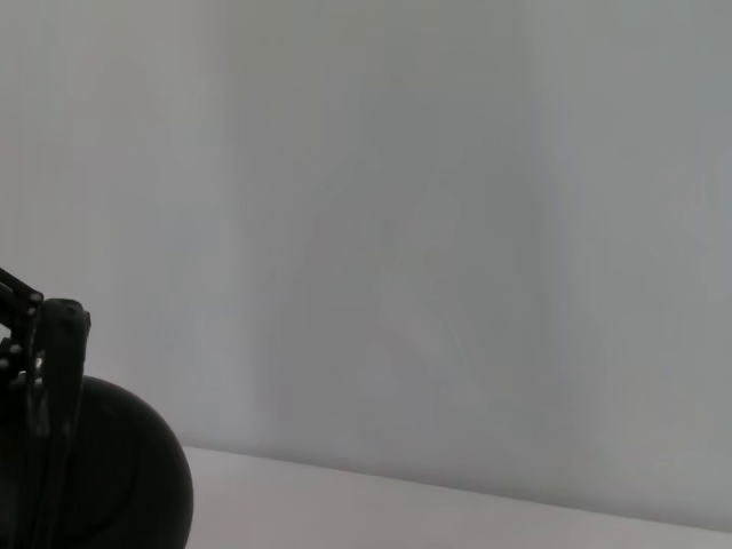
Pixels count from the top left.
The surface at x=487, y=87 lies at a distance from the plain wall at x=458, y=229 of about 0.094 m.
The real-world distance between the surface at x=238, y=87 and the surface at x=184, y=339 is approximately 0.233 m.
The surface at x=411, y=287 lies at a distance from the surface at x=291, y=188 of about 0.121 m.
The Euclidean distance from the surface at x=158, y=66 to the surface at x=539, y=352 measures 0.373 m.
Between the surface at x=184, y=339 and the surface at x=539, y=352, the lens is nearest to the surface at x=539, y=352.
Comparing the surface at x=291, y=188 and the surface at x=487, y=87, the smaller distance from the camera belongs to the surface at x=487, y=87.
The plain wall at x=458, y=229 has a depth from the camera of 0.469 m.
